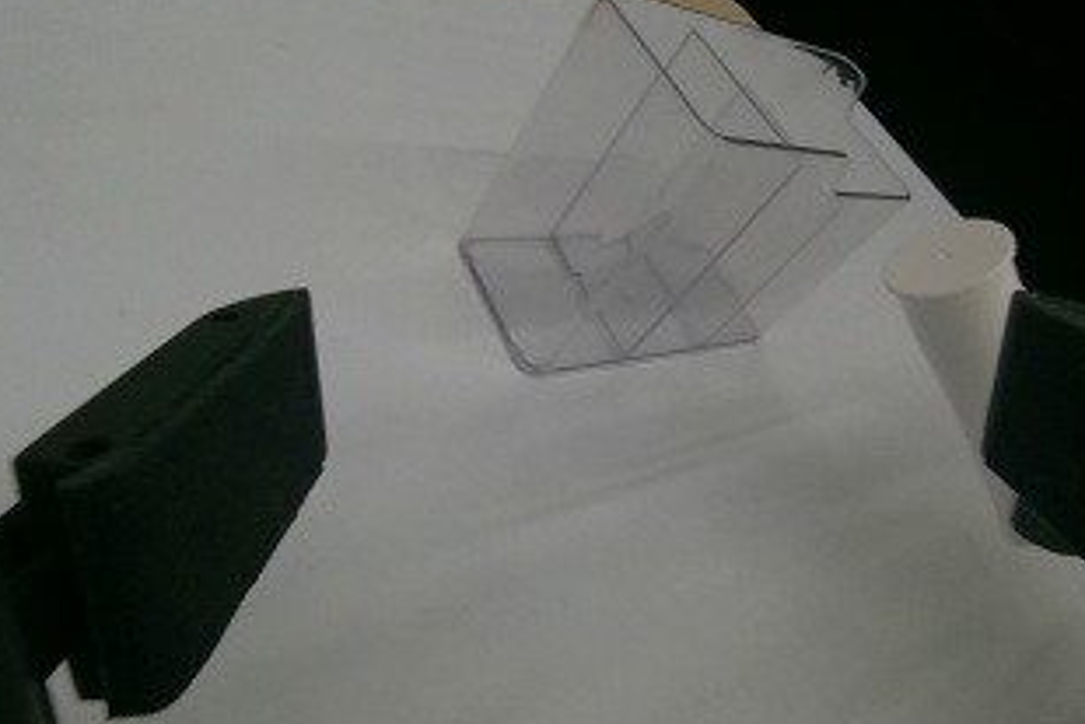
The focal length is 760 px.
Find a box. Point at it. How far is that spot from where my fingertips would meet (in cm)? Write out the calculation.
Where the fingertips would meet: at (673, 332), depth ≈ 11.2 cm
Box: at (670, 229), depth ≈ 21.1 cm
Forward = object depth - fingertip depth = 21.1 - 11.2 = 9.9 cm
Right of the fingertips ≈ 0.8 cm
Down from the fingertips ≈ -2.7 cm
Total distance = sqrt(forward^2 + right^2 + down^2) = sqrt(9.9^2 + 0.8^2 + (-2.7)^2) = 10.3 cm
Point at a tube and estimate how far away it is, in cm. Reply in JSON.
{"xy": [960, 302], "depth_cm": 16.1}
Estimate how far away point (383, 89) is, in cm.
30.0
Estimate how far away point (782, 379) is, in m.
0.319
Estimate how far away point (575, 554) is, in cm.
21.3
